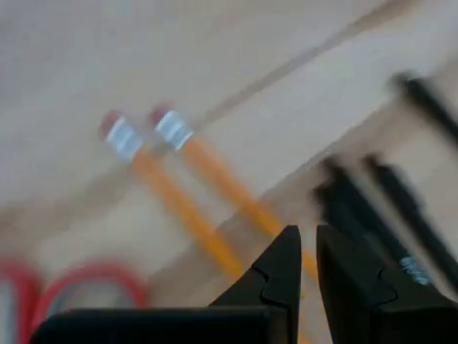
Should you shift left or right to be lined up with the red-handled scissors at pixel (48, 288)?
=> left
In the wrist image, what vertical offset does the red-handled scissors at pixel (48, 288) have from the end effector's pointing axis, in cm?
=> down by 2.7
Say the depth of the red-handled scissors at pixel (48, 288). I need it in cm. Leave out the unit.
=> 12.3
